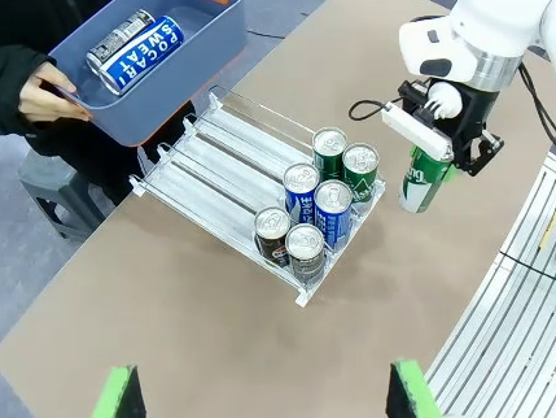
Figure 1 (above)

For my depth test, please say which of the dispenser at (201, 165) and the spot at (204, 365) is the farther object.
the dispenser at (201, 165)
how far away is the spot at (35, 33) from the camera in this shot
~66 cm
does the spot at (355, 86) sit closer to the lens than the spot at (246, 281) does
no
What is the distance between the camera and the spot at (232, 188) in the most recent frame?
~81 cm
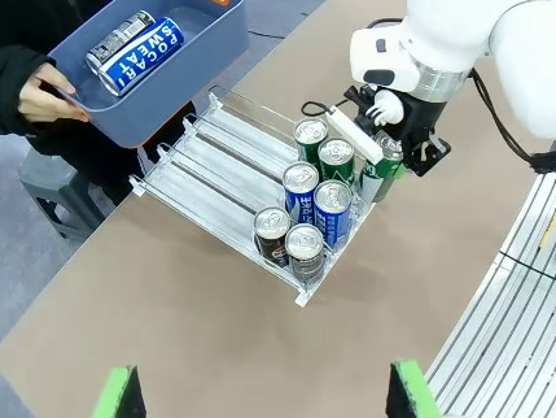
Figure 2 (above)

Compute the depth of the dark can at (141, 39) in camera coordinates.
~63 cm
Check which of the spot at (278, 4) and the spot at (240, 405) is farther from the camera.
the spot at (278, 4)
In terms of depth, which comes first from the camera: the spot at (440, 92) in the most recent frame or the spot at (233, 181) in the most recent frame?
the spot at (440, 92) in the most recent frame
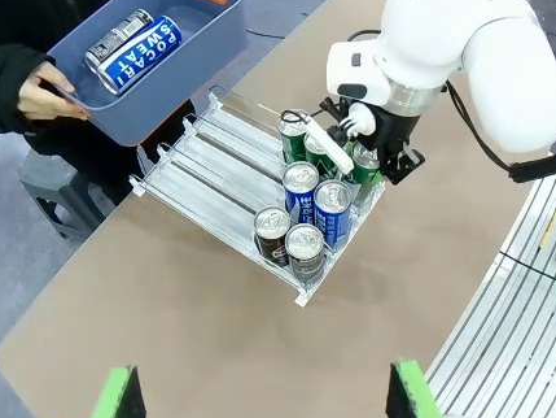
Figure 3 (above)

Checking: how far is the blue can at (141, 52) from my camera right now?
~63 cm
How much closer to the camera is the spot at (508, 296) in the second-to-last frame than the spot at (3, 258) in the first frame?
99 cm
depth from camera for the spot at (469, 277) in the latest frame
~71 cm
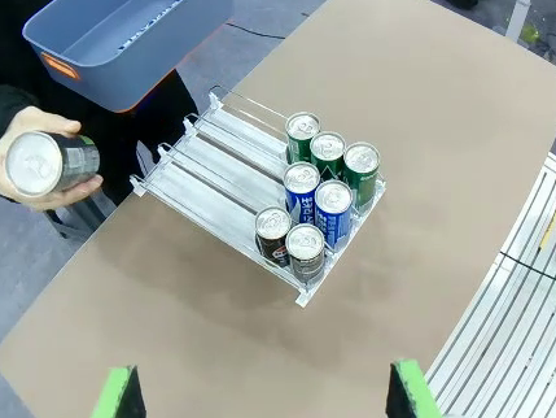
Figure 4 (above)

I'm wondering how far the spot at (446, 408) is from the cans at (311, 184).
~47 cm
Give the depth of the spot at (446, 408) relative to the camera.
~74 cm
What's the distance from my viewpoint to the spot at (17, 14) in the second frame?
~62 cm
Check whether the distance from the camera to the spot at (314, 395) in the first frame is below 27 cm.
no
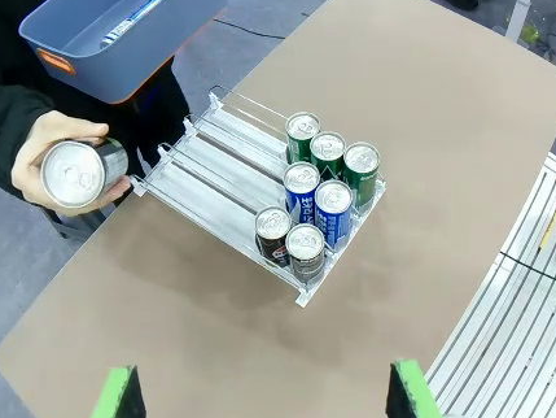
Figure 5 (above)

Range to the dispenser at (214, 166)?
~83 cm
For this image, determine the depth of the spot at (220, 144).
~86 cm
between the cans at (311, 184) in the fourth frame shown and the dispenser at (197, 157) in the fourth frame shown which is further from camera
the dispenser
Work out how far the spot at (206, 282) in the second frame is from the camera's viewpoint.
~74 cm
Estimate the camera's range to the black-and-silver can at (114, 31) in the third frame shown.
~65 cm
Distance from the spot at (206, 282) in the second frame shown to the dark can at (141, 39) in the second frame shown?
~39 cm
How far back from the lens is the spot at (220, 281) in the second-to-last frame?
~74 cm
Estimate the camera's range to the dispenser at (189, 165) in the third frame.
~84 cm
